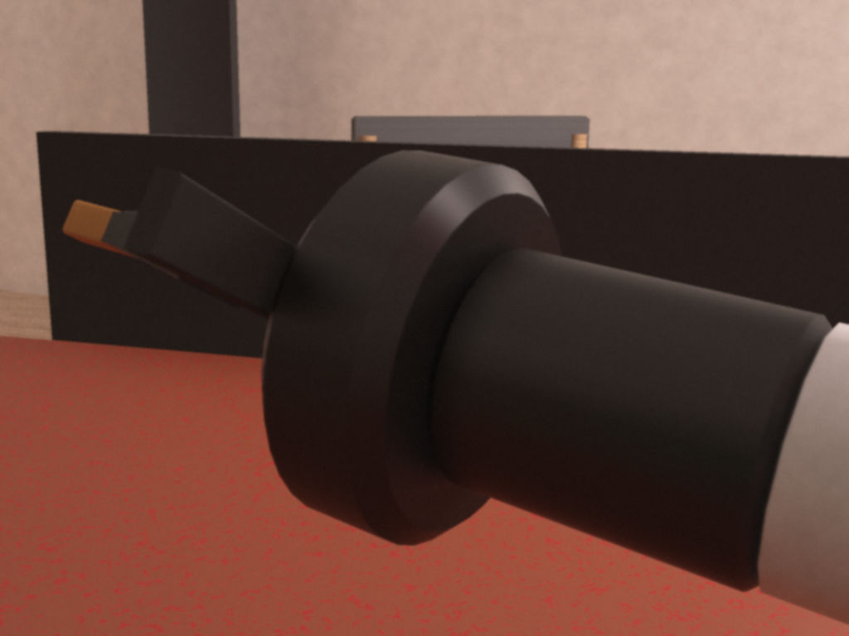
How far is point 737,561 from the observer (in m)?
0.152

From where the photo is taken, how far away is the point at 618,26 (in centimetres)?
297.8

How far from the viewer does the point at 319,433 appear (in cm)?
17.1

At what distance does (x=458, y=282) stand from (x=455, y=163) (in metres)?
0.024

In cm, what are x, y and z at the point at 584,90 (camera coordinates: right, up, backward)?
(49.2, 70.2, -305.9)

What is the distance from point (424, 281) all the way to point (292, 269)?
0.94 inches

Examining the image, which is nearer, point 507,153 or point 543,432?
point 543,432

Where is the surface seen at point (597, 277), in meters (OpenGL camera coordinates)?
(0.030, 0.007, -0.174)

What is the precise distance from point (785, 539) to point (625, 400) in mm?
31

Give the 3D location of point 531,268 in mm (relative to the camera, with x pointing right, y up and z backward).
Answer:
(19, 9, -178)

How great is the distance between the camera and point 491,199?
0.181 metres

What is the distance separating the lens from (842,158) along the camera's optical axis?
810mm

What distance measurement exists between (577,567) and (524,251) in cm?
34.7

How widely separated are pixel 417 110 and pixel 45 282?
1829 mm

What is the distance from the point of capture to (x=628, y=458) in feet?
0.511

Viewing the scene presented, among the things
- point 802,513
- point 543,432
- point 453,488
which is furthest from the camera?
point 453,488

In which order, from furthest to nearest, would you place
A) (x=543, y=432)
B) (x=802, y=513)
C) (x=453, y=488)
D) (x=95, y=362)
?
(x=95, y=362), (x=453, y=488), (x=543, y=432), (x=802, y=513)

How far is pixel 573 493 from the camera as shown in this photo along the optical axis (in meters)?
0.164

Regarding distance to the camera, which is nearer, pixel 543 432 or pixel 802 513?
pixel 802 513

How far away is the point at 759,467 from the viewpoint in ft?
0.478

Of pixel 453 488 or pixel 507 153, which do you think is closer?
pixel 453 488

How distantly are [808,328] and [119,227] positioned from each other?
12.6cm

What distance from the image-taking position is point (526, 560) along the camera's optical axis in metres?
0.506
